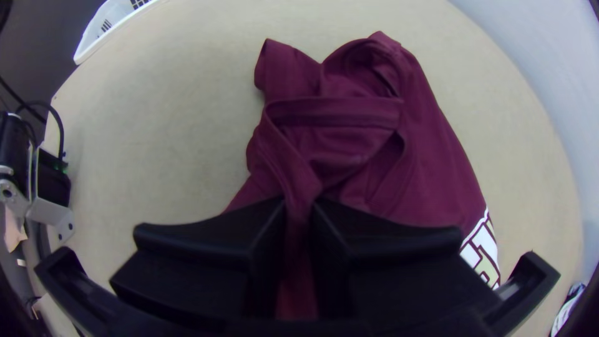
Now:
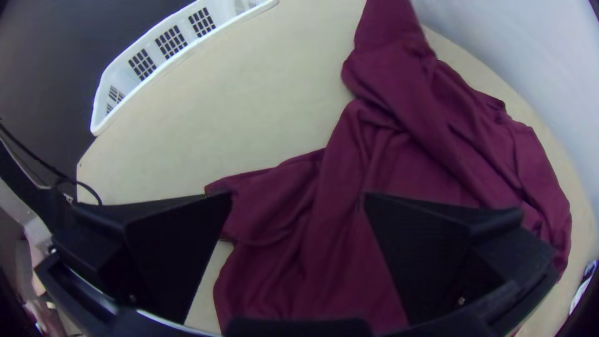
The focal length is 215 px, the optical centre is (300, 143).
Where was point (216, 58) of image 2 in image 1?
out of view
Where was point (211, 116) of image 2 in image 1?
[216, 38]
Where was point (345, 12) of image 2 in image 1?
out of view
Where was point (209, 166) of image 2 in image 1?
[202, 91]
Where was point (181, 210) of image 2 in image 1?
on the gripper
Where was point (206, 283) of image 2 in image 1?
hidden
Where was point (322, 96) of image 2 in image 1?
[354, 37]
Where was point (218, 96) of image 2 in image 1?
[227, 20]
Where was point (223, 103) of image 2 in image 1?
[233, 27]
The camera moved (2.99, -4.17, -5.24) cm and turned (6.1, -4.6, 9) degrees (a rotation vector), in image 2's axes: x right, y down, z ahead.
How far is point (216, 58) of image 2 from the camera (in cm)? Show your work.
Same point in image 1: out of view, so can't triangulate
Estimated depth ≈ 34.2 cm
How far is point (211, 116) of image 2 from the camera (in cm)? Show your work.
Same point in image 1: (216, 38)
Lens distortion: too large to triangulate
Estimated depth ≈ 27.5 cm
